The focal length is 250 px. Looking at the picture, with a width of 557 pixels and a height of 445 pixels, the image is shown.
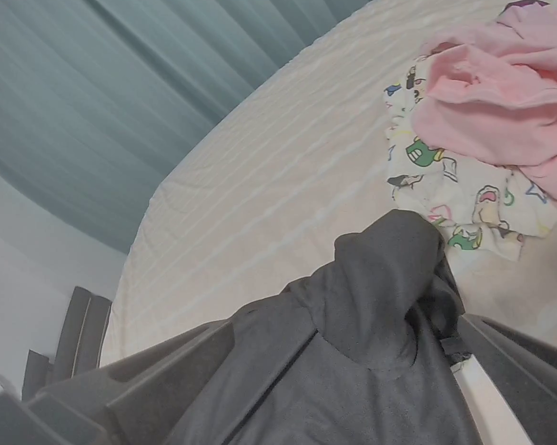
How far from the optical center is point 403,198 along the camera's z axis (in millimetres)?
213

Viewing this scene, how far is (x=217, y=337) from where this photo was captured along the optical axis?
0.090 meters

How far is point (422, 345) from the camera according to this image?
0.506 feet

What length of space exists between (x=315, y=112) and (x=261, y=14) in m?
0.991

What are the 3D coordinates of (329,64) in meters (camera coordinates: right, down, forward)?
(0.122, -0.433, 0.587)

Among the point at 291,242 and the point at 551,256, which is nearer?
the point at 551,256

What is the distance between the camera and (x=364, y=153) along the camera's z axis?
313 millimetres

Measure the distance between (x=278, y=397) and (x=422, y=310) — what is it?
0.579 feet

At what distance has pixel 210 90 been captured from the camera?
4.297 feet

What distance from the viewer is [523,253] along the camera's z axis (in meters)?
0.129

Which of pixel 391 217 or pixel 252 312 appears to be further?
pixel 252 312

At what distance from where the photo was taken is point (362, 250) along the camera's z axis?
18.6 cm

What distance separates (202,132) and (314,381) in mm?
1551

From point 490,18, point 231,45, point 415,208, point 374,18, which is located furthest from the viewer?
point 231,45

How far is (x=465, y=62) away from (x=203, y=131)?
5.133ft

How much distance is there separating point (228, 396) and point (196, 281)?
0.243 m

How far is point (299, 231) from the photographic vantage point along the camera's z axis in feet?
1.101

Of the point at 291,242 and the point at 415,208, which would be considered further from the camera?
the point at 291,242

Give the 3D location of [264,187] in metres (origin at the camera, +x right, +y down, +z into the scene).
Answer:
(-0.028, -0.065, 0.468)

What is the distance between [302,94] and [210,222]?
391 mm

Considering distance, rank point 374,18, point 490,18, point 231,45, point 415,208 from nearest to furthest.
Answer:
point 415,208 → point 490,18 → point 374,18 → point 231,45

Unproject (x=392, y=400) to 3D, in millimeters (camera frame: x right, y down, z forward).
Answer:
(81, 144, 158)

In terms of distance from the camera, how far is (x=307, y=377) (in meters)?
0.225
